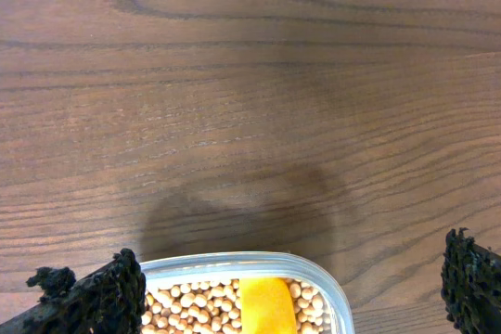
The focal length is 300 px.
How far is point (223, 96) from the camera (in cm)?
22.7
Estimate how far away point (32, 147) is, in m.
0.220
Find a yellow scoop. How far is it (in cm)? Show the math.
Position in the image: (266, 302)
Edge pixels: (242, 306), (292, 306)
Size in pixels = 292 - 242 = 50 px
Physical size ≈ 2.8 cm
Distance from the camera = focal length × physical size / size in pixels = 300 × 2.8 / 50 = 16.8 cm
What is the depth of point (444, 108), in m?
0.236
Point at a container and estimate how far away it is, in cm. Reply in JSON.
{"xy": [240, 264], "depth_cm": 16.0}
